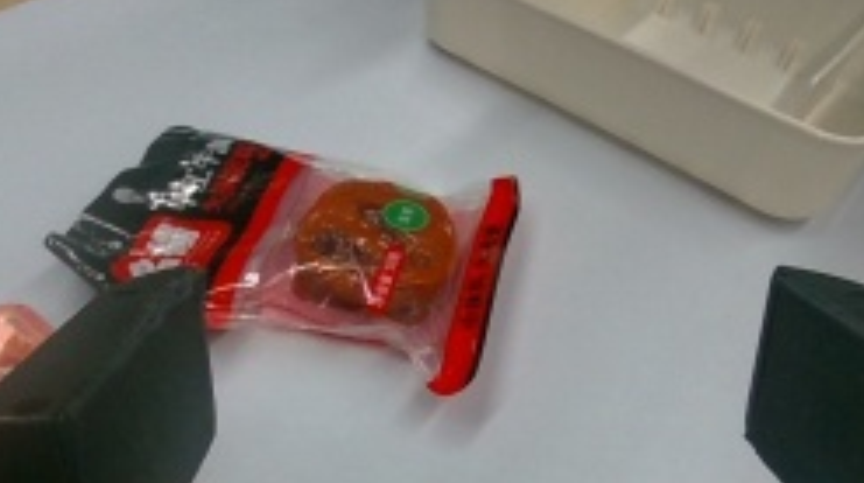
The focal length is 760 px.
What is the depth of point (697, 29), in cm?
41.9
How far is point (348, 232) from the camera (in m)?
0.274
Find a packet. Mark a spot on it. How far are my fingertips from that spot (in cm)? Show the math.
Where the fingertips would meet: pixel (470, 314), depth ≈ 10.8 cm
Packet: pixel (341, 253), depth ≈ 26.8 cm
Ahead = object depth - fingertip depth = 26.8 - 10.8 = 16.0 cm
Right of the fingertips ≈ -3.9 cm
Down from the fingertips ≈ -2.8 cm
Distance = sqrt(ahead^2 + right^2 + down^2) = sqrt(16.0^2 + (-3.9)^2 + (-2.8)^2) = 16.7 cm
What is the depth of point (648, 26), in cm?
42.7
